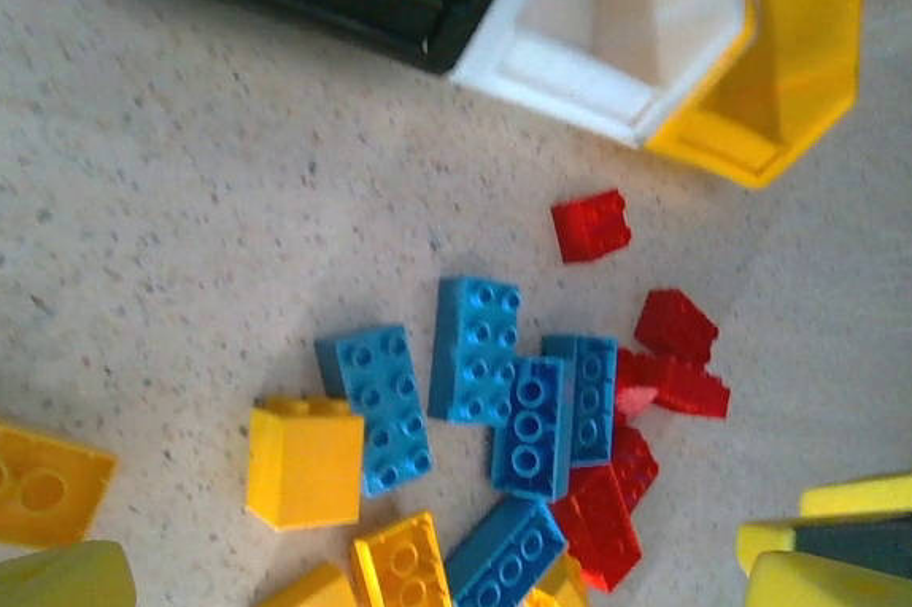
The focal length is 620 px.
Prompt: If the yellow brick seen at (398, 560) were mistakenly moved to exactly where the orange-yellow lego seen at (5, 483) is, would it shift to the right or left?
Response: left

Prompt: Leaving out the nearer of the orange-yellow lego seen at (5, 483) and the yellow brick seen at (398, 560) to the camera, is the orange-yellow lego seen at (5, 483) the one left?
Response: no

Prompt: Imagine a barrier running down the right edge of the frame. Which would be nearer to it sideways, the orange-yellow lego seen at (5, 483) or the yellow brick seen at (398, 560)?
Response: the yellow brick

